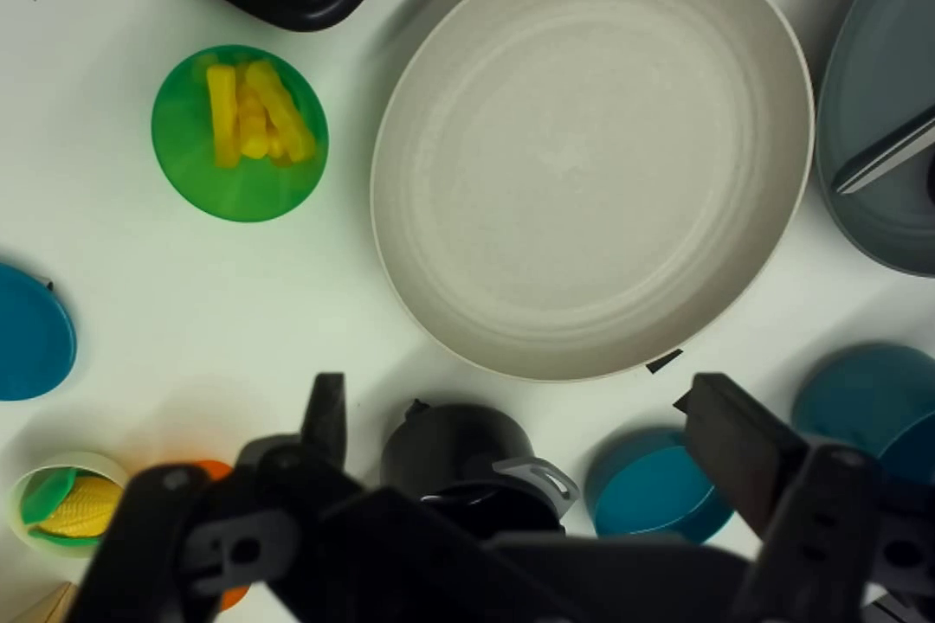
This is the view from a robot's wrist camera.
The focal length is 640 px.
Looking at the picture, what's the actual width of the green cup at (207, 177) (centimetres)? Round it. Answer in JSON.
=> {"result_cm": 8}
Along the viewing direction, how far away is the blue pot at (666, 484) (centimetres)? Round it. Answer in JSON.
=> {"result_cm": 47}
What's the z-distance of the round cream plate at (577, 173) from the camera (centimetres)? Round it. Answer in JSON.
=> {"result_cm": 38}
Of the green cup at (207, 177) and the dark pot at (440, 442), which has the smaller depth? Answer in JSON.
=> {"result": "green cup"}
